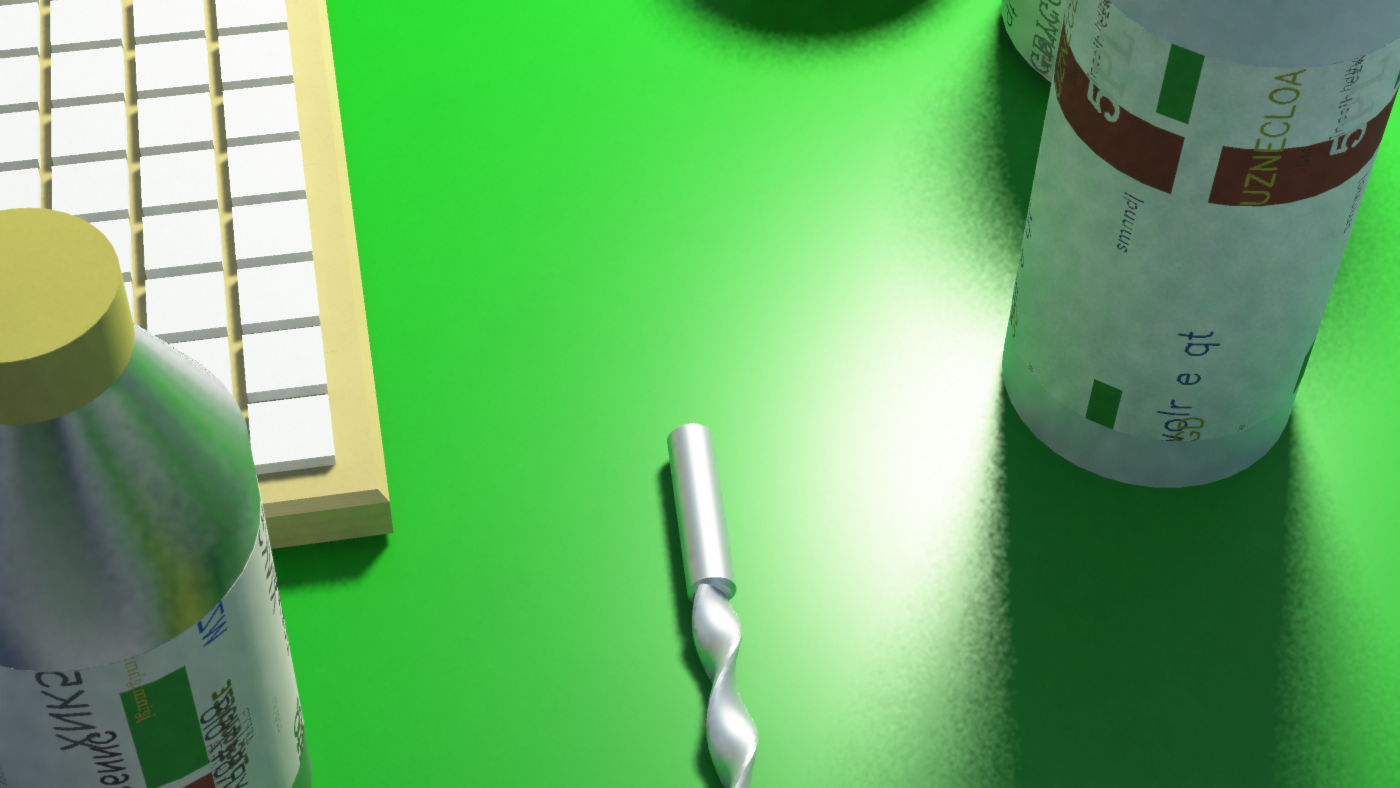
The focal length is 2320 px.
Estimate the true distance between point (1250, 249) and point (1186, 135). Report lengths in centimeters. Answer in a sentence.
The real-world distance between point (1250, 249) and point (1186, 135) is approximately 3.0 cm.
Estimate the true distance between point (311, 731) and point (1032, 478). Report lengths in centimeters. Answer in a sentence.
The real-world distance between point (311, 731) and point (1032, 478) is approximately 15.5 cm.
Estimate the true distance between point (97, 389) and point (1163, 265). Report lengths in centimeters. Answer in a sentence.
The real-world distance between point (97, 389) and point (1163, 265) is approximately 20.2 cm.
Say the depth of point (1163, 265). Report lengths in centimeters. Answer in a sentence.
From the lens, point (1163, 265) is about 43.2 cm away.
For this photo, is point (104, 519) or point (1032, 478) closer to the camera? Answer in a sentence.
The nearer to the camera, of point (104, 519) and point (1032, 478), is point (104, 519).
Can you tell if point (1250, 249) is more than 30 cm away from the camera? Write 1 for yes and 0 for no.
1
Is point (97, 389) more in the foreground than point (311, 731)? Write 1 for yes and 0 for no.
1
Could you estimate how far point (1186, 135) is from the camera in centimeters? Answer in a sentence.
The distance from the camera to point (1186, 135) comes out to 40.8 cm.
